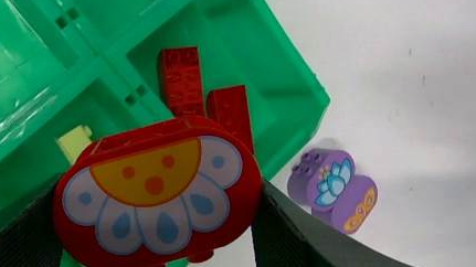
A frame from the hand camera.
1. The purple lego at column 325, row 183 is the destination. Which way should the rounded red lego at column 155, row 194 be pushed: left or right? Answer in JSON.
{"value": "right"}
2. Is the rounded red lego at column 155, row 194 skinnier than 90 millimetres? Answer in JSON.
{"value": true}
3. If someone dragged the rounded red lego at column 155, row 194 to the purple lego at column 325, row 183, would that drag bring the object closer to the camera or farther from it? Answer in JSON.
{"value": "farther"}
